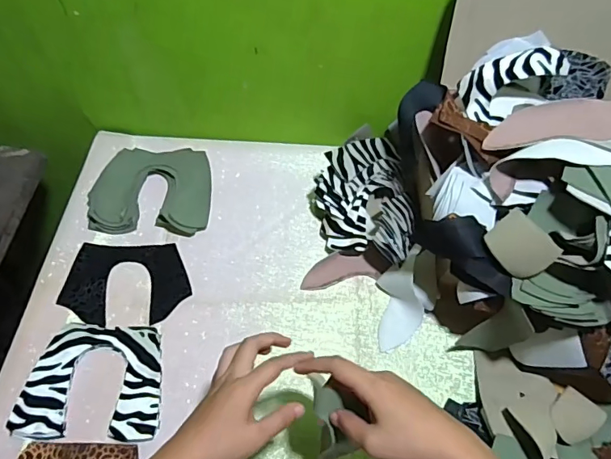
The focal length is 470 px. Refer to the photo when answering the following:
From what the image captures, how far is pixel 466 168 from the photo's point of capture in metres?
0.535

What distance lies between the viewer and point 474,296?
20.12 inches

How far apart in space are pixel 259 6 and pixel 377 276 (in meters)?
0.371

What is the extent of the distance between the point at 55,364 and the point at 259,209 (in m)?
0.325

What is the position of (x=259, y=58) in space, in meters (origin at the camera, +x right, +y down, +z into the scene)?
(-0.061, -0.228, 0.631)

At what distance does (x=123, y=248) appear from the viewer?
0.650 meters

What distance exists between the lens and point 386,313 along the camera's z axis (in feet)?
1.987

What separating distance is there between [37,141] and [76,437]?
504mm

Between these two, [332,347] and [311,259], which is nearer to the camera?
[332,347]

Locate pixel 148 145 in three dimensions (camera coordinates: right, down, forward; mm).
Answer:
(-241, -129, 725)

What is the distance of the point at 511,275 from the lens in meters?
0.474

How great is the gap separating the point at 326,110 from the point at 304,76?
69 millimetres

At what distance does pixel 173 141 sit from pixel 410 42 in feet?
1.263

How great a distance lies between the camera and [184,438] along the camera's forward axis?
382mm

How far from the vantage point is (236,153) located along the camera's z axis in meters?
0.757

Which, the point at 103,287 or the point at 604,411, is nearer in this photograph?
the point at 604,411

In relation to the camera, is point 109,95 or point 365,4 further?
point 109,95

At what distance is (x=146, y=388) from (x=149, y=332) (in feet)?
0.222

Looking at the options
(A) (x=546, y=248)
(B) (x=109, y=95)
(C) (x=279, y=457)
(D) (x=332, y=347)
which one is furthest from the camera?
(B) (x=109, y=95)

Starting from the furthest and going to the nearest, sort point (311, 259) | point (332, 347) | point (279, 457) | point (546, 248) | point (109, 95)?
1. point (109, 95)
2. point (311, 259)
3. point (332, 347)
4. point (279, 457)
5. point (546, 248)

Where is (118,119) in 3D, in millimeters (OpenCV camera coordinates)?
(-297, -175, 752)

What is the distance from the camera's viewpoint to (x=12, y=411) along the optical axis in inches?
20.40

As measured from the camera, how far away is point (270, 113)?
71.8 centimetres
